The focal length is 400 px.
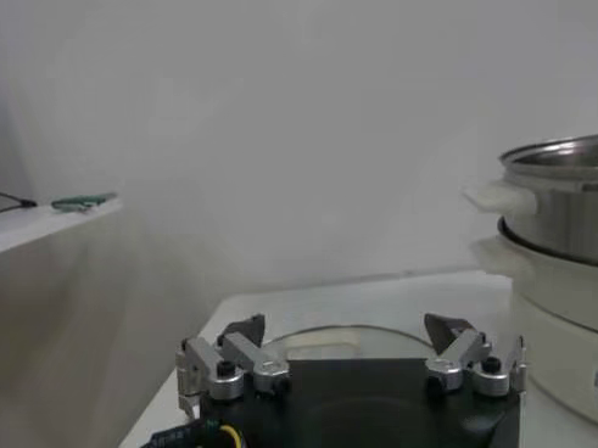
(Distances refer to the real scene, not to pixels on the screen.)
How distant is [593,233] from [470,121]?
39.4cm

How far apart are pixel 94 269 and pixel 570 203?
0.791 metres

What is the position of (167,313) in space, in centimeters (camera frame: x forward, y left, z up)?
(79.6, 25.6, -17.5)

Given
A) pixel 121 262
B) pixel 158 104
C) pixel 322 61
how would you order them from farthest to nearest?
pixel 121 262 > pixel 158 104 > pixel 322 61

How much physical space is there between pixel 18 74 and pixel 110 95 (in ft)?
0.550

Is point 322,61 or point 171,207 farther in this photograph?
point 171,207

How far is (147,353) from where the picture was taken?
82.2 centimetres

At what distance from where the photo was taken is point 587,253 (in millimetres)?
288

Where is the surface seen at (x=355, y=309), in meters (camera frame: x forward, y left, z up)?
(0.608, -0.086, -0.131)

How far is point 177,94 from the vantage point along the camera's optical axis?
695 mm

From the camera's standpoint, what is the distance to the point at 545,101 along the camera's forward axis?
0.606 m

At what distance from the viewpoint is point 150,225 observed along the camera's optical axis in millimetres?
759

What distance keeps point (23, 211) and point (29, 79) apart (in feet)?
0.838

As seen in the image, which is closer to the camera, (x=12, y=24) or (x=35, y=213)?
(x=35, y=213)

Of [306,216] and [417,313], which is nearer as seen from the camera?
[417,313]

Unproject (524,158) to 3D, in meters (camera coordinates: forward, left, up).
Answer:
(0.437, -0.254, 0.073)

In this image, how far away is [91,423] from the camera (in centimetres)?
88.3

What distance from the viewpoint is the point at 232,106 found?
0.686m

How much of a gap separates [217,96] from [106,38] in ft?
0.683

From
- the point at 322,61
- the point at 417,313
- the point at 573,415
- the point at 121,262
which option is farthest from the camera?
the point at 121,262

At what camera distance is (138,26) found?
0.679 meters

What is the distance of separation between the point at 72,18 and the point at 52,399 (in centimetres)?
75.9

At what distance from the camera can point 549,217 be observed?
1.026ft
